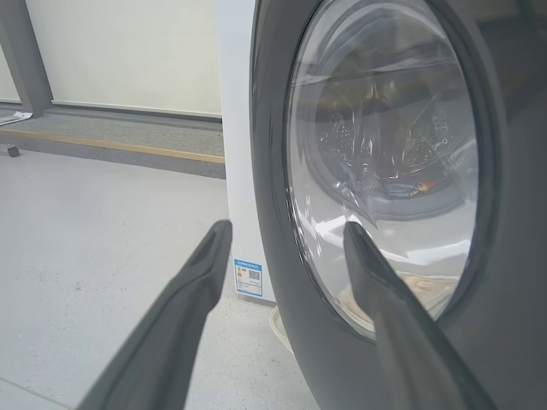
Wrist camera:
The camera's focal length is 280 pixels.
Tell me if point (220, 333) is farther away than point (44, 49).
no
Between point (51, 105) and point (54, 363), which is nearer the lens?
point (54, 363)
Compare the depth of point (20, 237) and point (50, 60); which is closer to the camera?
point (20, 237)
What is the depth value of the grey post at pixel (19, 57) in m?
approximately 1.52 m
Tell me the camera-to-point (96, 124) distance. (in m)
approximately 1.68 m
